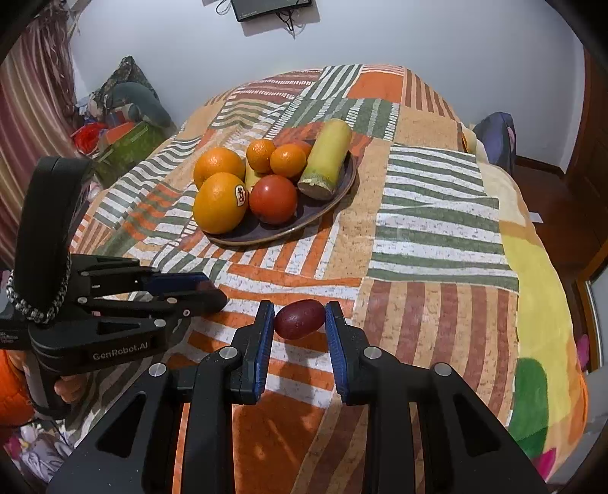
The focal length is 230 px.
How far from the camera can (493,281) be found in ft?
0.410

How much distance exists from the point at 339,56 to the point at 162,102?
47.35 inches

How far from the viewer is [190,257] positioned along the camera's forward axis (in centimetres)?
23.1

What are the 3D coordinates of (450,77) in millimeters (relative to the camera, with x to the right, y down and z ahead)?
(830, -948, 797)

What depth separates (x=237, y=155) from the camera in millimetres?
257

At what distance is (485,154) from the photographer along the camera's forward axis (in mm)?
347

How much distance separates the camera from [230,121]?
0.439m

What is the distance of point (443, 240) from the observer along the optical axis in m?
0.174

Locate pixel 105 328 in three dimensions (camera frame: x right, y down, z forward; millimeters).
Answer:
(-97, 39, 84)

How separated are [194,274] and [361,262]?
13.7cm

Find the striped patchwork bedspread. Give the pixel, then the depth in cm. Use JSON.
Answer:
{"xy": [437, 228], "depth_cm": 17.9}

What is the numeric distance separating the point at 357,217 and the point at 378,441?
0.183 m

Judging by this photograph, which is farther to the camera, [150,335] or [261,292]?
[261,292]

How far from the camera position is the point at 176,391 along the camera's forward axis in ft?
0.201

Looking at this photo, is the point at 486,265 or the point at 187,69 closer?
the point at 486,265

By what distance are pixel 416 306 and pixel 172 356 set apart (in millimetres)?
178

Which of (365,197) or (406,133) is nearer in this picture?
(365,197)

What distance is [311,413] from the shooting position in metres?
0.113
